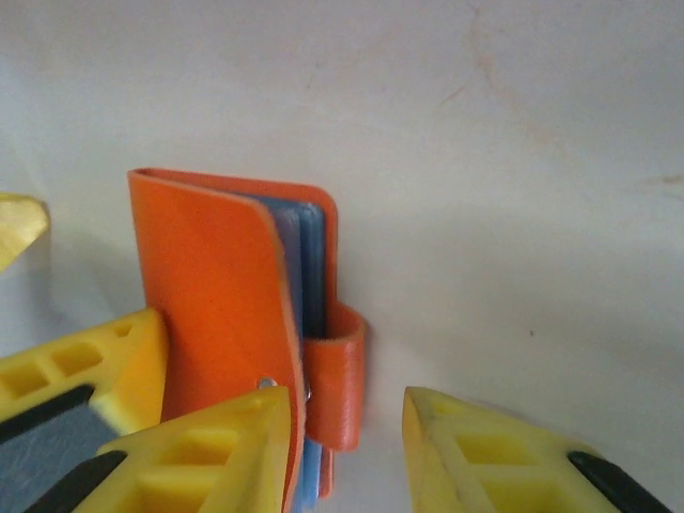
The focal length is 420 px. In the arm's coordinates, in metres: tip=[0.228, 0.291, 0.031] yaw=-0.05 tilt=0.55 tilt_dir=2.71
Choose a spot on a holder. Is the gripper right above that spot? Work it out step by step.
Holder: at (208, 278)
Going straight down, the gripper lands at: (383, 366)
Error right in the image ≈ -0.044 m
Error up in the image ≈ 0.022 m
Image right, in the arm's axes = (cos(yaw), sin(yaw)) = (cos(-0.05), sin(-0.05)) = (0.999, -0.050)
Image up, in the arm's axes = (-sin(yaw), cos(yaw)) = (0.050, 0.999)
Move = error right * image right + error up * image up = -0.044 * (0.999, -0.050) + 0.022 * (0.050, 0.999) = (-0.043, 0.024) m
Target = tip + move = (0.228, 0.291) + (-0.043, 0.024) = (0.185, 0.315) m
Distance to move = sqrt((-0.043)^2 + 0.024^2) = 0.049 m
Lined up (within 0.02 m)? 0.049 >= 0.02, so no
